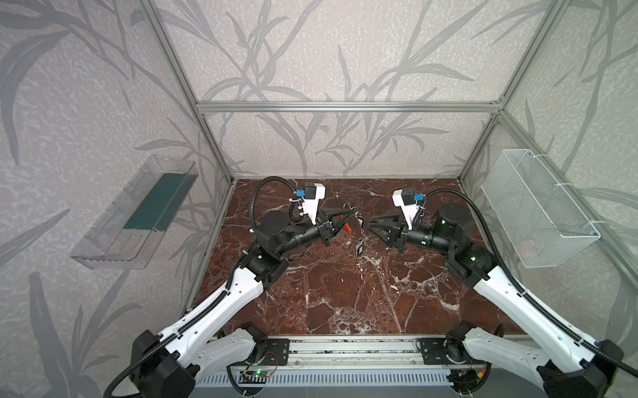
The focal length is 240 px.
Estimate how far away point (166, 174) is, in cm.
80.3
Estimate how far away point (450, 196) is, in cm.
117.5
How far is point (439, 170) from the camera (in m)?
1.27
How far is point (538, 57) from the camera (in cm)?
81.7
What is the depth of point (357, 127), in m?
1.08
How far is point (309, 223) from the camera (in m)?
0.58
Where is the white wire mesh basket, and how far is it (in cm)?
(550, 230), 62.8 cm
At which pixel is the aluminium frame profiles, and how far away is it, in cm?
(203, 108), 95.7 cm
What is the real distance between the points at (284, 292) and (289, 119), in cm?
69.5
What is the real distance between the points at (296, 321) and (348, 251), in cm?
31.5
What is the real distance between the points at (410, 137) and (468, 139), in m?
0.27
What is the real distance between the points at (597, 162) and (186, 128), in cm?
131.2
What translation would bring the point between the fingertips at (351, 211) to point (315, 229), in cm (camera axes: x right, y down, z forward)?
-8.8, 4.1, -4.6
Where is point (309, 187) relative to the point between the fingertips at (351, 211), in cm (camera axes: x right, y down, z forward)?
-9.9, -5.6, -6.9
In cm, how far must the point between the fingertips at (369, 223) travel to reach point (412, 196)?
14.0
